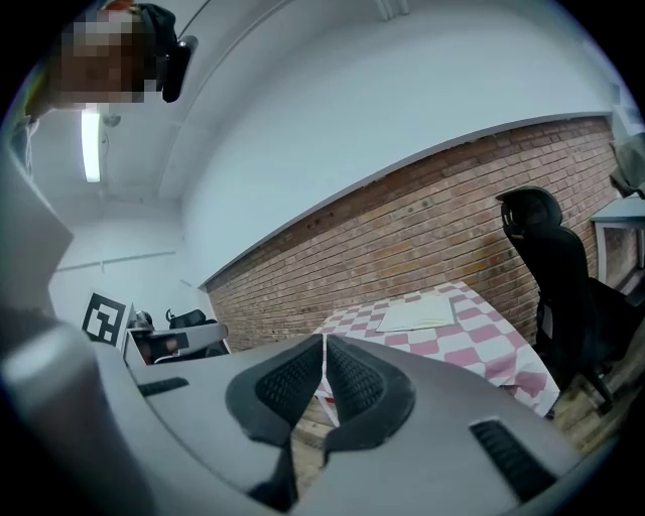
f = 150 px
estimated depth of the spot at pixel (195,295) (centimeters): 203.0
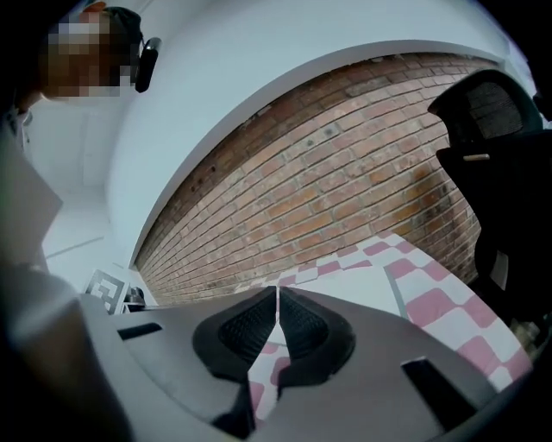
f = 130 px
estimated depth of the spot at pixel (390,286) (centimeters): 22.2
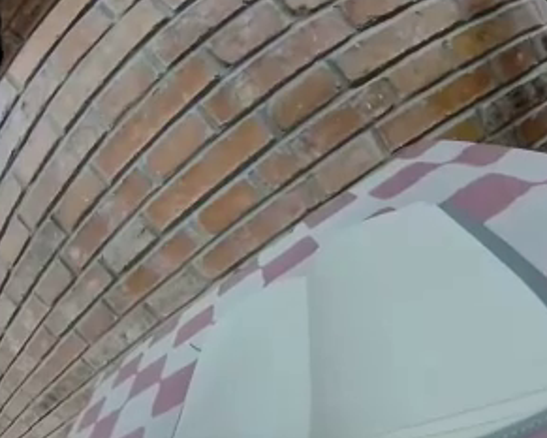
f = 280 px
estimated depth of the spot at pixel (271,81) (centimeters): 41.0
